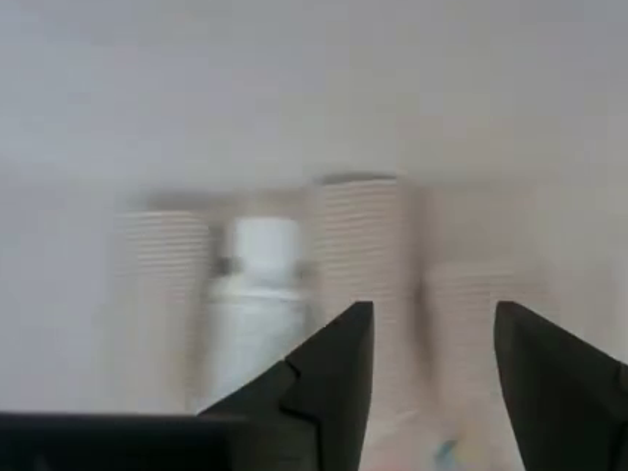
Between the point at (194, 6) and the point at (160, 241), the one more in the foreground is the point at (160, 241).
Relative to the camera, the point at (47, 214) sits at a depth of 24.5 cm.
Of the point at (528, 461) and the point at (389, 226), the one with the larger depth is the point at (389, 226).
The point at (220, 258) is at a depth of 24.1 cm.
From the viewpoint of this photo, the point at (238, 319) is 21.6 cm away.
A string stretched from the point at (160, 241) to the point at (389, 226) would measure 11.3 cm.
